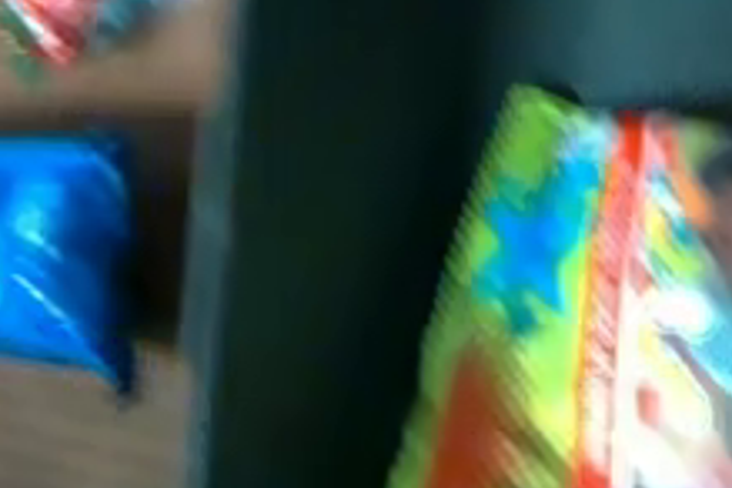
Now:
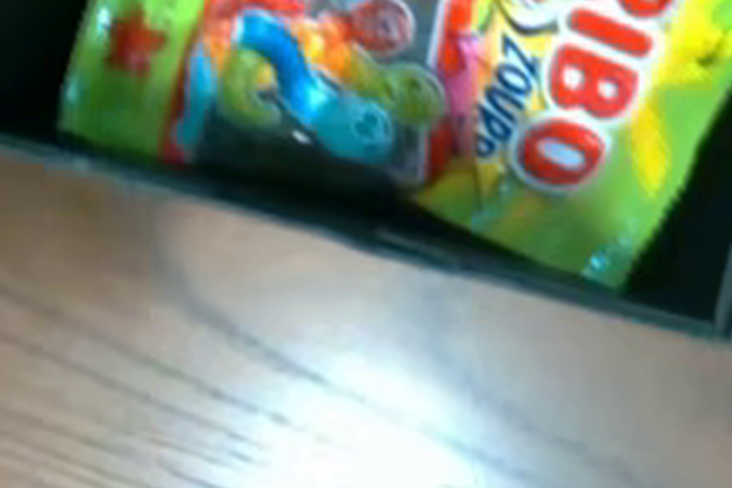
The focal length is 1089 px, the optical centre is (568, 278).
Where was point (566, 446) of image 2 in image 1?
out of view
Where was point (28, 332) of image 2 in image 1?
out of view
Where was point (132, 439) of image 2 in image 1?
out of view
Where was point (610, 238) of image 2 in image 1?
out of view
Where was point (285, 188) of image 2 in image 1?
out of view
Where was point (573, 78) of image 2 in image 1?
out of view
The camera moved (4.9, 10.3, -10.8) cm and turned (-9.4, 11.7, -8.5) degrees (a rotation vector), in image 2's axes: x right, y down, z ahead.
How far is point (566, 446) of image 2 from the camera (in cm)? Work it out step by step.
In image 1: out of view, so can't triangulate
Depth by eye ~ 31.4 cm
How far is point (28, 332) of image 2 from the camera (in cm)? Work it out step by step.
In image 1: out of view, so can't triangulate
Depth by eye ~ 34.3 cm
